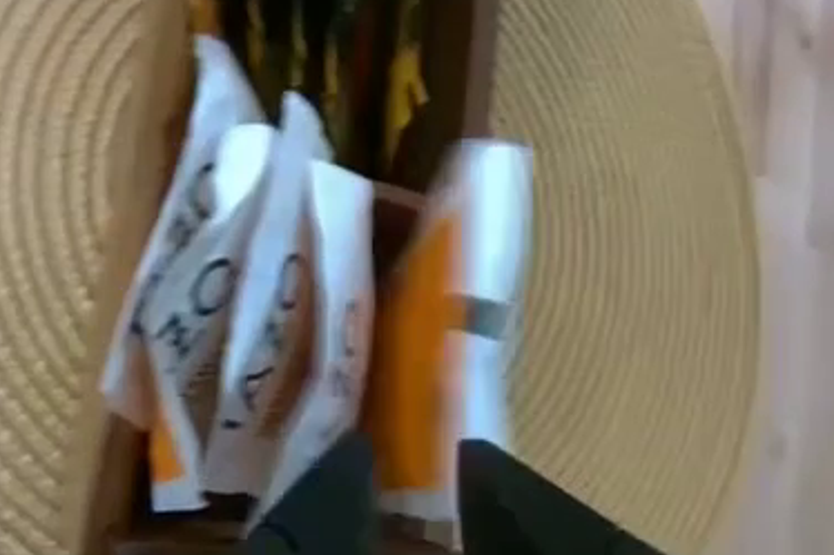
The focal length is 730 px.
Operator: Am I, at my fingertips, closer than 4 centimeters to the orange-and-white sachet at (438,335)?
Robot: yes
